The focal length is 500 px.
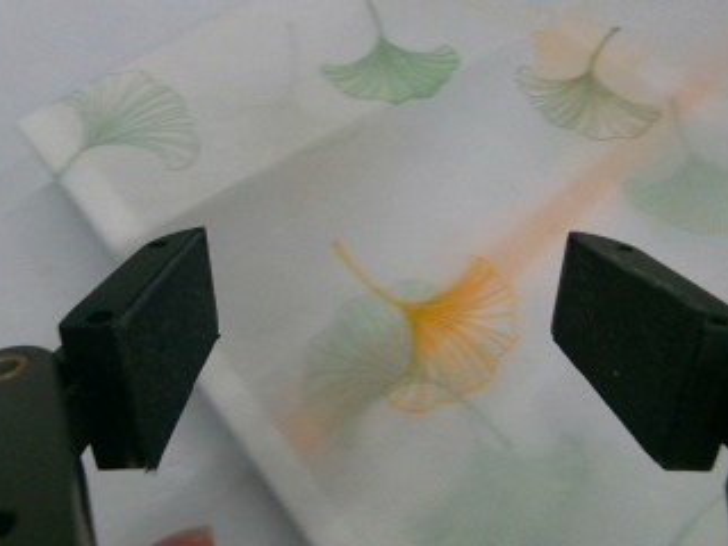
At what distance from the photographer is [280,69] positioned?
0.210 m

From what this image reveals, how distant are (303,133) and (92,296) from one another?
132 mm

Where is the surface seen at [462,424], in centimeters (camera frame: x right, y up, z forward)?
(2.9, -4.5, 14.6)

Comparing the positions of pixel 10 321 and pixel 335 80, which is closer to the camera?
pixel 10 321

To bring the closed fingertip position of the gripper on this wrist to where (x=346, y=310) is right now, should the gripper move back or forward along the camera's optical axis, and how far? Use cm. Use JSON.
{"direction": "forward", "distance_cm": 5.2}

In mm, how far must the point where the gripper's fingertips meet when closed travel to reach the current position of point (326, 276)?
59

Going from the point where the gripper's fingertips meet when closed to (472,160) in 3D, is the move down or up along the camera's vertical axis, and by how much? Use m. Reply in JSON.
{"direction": "up", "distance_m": 0.038}

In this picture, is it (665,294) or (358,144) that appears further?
(358,144)

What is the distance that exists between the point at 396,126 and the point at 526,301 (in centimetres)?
8.5

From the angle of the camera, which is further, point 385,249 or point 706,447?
point 385,249

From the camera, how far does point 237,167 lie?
18.5 centimetres

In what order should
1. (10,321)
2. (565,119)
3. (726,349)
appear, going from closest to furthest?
(726,349) → (10,321) → (565,119)

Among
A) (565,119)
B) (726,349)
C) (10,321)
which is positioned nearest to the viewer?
(726,349)

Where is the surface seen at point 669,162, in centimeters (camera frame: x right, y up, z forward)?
(11.5, 4.2, 18.7)

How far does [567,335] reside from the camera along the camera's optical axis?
0.346 feet

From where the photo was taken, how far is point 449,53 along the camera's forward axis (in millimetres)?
215

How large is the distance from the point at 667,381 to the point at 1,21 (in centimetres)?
29.1

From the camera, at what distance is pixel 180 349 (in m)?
0.087

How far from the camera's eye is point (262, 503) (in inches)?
5.47

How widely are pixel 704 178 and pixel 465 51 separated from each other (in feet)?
0.351

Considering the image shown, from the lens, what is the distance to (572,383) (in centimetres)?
15.2

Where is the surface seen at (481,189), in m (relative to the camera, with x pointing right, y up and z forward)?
(0.043, 0.031, 0.183)

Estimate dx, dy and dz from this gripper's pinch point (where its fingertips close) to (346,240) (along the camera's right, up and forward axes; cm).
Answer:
(-0.8, 0.7, 6.4)

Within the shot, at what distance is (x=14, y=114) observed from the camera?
0.198m

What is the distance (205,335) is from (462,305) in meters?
0.091

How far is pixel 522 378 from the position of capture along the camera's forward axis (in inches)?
6.01

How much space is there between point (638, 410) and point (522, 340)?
72 millimetres
